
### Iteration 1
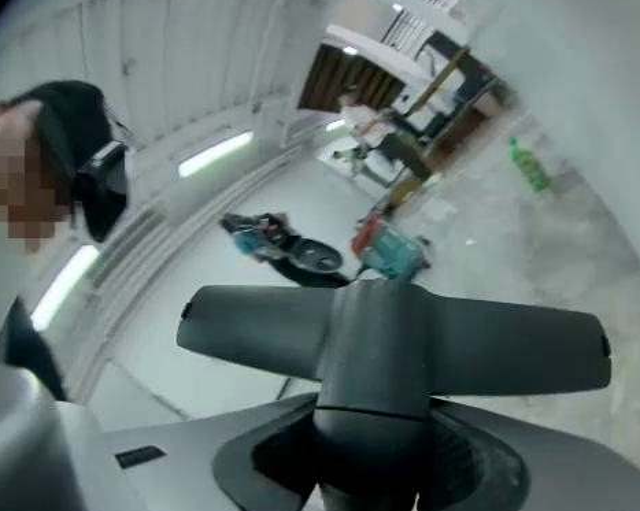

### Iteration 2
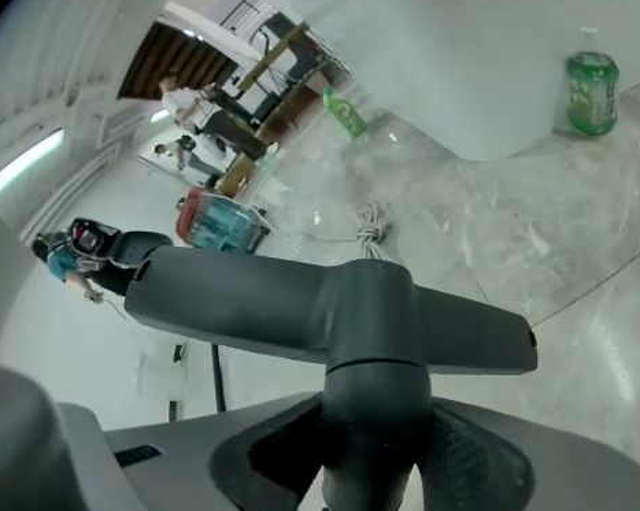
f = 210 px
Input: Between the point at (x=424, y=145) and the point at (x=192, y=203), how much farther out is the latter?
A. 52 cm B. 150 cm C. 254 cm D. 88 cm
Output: A
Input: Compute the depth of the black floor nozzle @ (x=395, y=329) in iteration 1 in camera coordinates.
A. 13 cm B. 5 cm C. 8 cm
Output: C
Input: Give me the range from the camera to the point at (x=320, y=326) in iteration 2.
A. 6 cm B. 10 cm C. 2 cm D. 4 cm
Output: B
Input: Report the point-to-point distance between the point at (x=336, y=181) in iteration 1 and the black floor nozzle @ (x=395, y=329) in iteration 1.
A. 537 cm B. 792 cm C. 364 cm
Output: A
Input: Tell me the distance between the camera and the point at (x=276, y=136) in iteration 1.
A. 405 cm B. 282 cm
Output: A
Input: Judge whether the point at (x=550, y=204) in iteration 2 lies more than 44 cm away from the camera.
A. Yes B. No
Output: B
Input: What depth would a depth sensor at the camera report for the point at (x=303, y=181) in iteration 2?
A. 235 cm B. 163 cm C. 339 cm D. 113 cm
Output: D
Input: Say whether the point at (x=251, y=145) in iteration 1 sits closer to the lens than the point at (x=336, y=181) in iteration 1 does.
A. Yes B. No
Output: A
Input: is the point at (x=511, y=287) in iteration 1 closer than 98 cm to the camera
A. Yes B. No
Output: A
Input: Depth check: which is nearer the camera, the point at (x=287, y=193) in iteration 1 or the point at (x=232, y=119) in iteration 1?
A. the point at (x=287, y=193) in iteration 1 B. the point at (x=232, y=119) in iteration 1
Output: B
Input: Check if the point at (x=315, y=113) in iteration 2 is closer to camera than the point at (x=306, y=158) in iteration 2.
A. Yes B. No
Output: B
